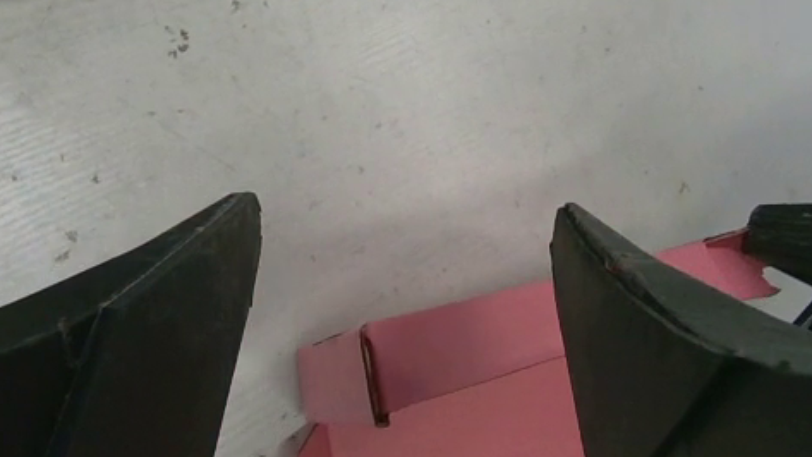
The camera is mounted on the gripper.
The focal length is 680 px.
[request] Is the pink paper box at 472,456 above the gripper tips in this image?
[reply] No
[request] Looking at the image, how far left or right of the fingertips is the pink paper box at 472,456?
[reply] Right 2.4 cm
